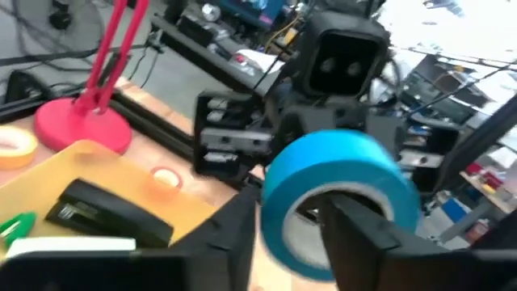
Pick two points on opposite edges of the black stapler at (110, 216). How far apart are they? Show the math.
Physical span ≈ 14.0 cm
Opposite edges: (59, 197), (169, 239)
Span in pixels = √((169 − 59)² + (239 − 197)²) = 118 px
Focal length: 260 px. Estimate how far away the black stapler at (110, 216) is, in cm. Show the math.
Depth = focal length × physical span ÷ span in pixels = 260 × 14.0 ÷ 118 = 30.8 cm
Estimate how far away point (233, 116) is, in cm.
17.1
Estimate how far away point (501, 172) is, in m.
3.374
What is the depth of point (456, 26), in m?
3.910
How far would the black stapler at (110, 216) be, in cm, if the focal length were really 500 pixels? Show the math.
Depth = focal length × physical span ÷ span in pixels = 500 × 14.0 ÷ 118 = 59.3 cm
